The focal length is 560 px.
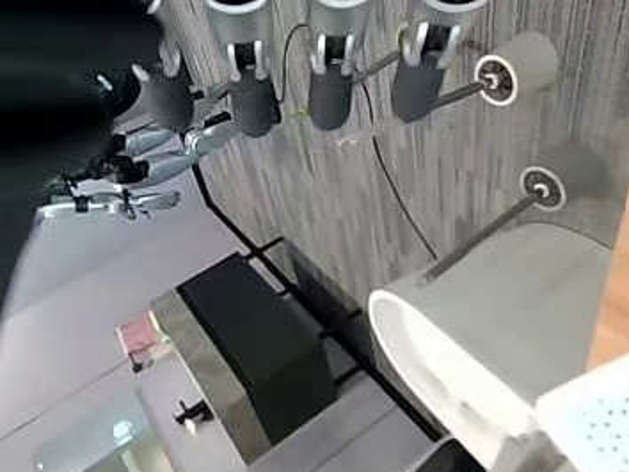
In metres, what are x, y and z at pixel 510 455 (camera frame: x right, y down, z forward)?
(0.266, 0.302, 0.805)

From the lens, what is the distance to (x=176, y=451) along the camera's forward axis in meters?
2.219

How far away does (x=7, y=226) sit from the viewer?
7.5 cm

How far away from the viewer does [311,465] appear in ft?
6.820

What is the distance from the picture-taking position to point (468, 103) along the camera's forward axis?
1.077 m

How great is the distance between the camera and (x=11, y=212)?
0.240 feet

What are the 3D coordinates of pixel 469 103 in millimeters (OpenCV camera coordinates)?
(291, -251, 1074)

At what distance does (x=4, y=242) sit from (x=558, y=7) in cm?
93.7

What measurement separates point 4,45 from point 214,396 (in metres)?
1.986

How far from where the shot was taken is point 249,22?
0.145 meters

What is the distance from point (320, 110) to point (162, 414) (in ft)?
7.813

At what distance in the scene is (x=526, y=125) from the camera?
39.52 inches

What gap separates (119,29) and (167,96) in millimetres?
133

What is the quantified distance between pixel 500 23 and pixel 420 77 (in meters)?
0.864

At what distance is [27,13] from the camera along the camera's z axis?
0.052 meters

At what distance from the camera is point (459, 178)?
121.0 cm

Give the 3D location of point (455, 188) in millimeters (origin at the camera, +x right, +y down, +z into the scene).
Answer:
(303, -102, 1240)
